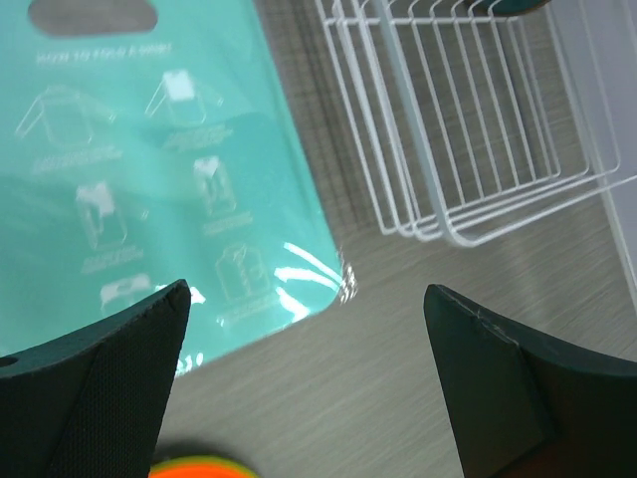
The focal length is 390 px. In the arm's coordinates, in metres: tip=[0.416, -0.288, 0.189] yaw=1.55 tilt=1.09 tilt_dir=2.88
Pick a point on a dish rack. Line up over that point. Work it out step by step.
Dish rack: pixel (448, 149)
Where the gripper would land: (221, 298)
Offset right in the image ≈ 0.232 m
Offset up in the image ≈ 0.158 m
Image right, in the arm's axes = (cos(yaw), sin(yaw)) = (cos(1.55), sin(1.55)) = (0.021, 1.000)
Image up, in the arm's axes = (-sin(yaw), cos(yaw)) = (-1.000, 0.021)
Move = offset right × image right + offset up × image up = 0.232 × (0.021, 1.000) + 0.158 × (-1.000, 0.021) = (-0.153, 0.235) m
New position = tip + move = (0.416, -0.288) + (-0.153, 0.235) = (0.263, -0.053) m
Distance to move = √((-0.153)² + 0.235²) = 0.280 m
Already lined up (within 0.02 m)? 0.280 ≥ 0.02, so no
